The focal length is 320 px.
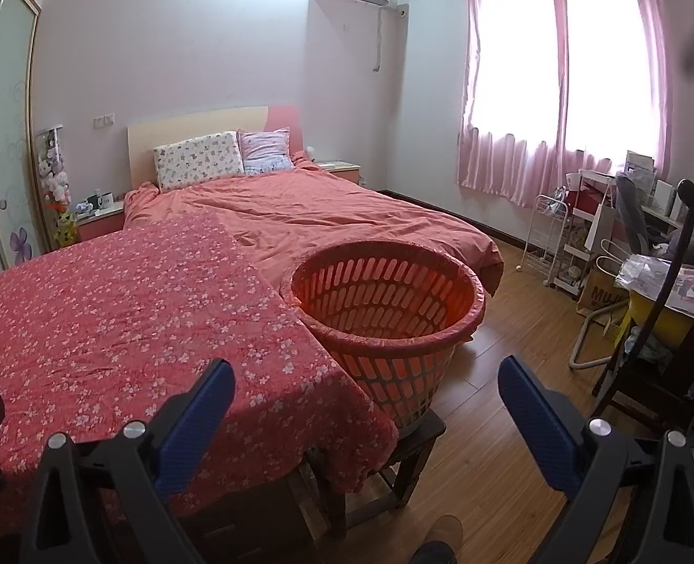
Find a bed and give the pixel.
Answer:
(317, 215)

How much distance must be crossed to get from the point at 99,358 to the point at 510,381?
356 mm

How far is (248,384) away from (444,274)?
0.36 m

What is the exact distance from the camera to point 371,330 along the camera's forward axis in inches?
23.99

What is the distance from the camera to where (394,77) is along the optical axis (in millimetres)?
2881

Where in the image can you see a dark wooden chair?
[693, 308]

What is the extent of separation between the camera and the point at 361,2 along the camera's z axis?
7.544 ft

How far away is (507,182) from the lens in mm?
2240

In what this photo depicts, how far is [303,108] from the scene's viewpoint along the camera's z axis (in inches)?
102.15

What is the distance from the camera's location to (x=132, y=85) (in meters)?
1.70

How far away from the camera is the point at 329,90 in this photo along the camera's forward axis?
8.674 feet

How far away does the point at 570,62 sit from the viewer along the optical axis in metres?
1.44

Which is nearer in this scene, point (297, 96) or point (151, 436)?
point (151, 436)

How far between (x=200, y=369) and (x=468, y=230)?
50.65 inches

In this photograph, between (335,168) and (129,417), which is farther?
(335,168)

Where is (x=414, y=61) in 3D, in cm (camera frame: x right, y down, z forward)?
(64.6, -221.1, 263.6)

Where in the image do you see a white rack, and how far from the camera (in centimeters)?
(546,241), 205.7 centimeters

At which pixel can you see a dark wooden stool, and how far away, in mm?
(411, 449), 507 mm

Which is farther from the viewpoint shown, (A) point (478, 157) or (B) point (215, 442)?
(A) point (478, 157)

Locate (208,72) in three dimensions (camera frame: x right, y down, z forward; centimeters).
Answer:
(-113.6, -165.0, 199.7)

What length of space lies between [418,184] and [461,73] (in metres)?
1.21

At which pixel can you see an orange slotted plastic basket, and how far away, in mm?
(391, 308), 589 mm
